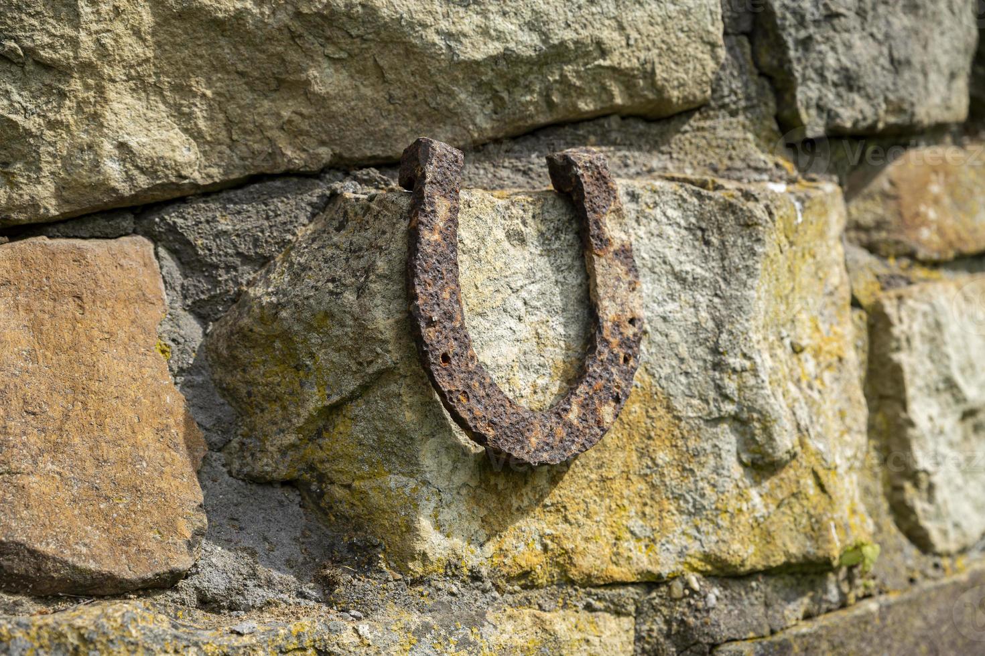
**Roughly how long would you say the horseshoe at (453, 333) is? Roughly is fine.**
14 cm.

**Teleop here, how wide is the horseshoe at (453, 333) so I can set the jaws? Roughly is fine.**
10 cm.

**Tell me the actual length of the grey stone at (533, 345). Roughly is fine.**
28 cm.

